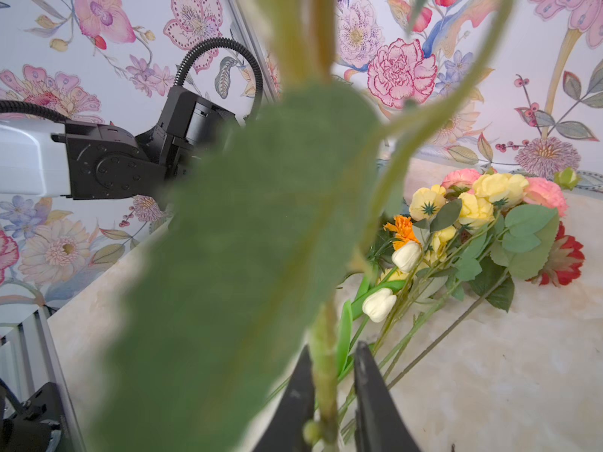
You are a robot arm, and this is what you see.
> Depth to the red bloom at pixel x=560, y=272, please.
33.3 centimetres
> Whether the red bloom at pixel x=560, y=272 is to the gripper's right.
yes
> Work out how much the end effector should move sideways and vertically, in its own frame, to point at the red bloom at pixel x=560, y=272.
right 29.5 centimetres, down 12.2 centimetres
